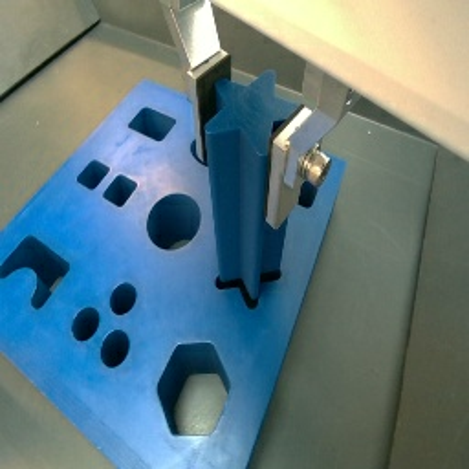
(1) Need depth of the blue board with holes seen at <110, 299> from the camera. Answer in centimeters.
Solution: 20.0
